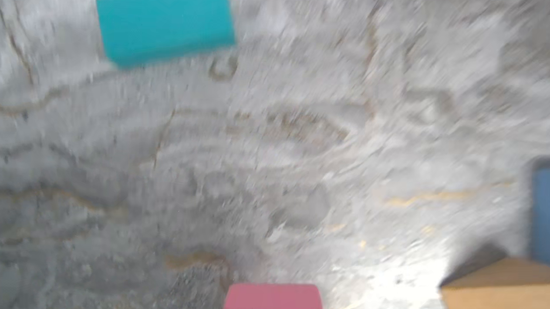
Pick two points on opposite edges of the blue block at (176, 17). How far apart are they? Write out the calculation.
Physical size ≈ 5.9 cm
Edge pixels: (101, 33), (229, 6)
Size in the image = √((229 − 101)² + (33 − 6)²) = 131 px
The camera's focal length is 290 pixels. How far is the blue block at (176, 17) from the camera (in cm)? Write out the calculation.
Distance from the camera = focal length × physical size ÷ size in the image = 290 × 5.9 ÷ 131 = 13.1 cm
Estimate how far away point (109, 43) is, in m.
0.13
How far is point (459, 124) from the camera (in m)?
0.15
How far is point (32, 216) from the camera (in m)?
0.15
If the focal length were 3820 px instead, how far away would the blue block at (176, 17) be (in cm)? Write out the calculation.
Distance from the camera = focal length × physical size ÷ size in the image = 3820 × 5.9 ÷ 131 = 172.0 cm
